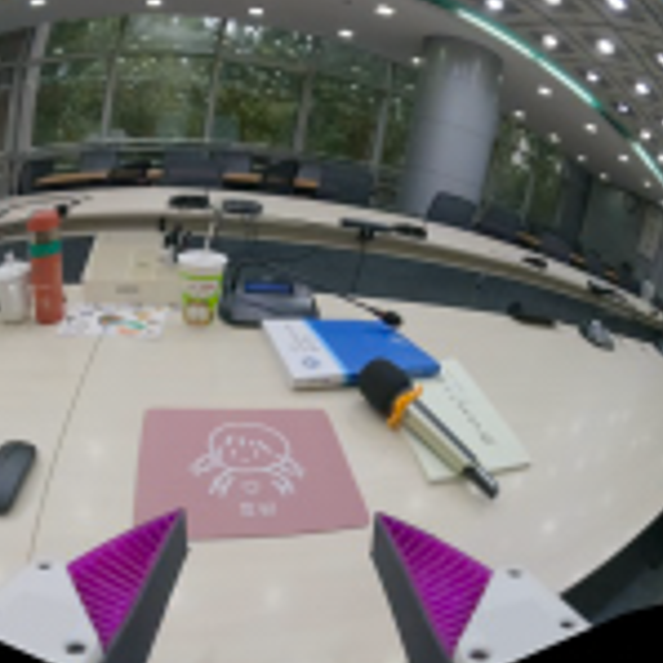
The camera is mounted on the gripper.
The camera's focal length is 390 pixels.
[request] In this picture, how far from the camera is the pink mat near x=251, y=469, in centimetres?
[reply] 43.5 cm
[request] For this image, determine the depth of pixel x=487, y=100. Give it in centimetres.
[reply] 361.6 cm
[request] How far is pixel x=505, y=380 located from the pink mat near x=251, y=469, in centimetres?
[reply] 60.5 cm
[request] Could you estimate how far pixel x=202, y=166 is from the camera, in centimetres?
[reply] 264.0 cm
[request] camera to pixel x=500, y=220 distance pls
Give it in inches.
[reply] 177.0 in
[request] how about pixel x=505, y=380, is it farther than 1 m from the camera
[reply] no
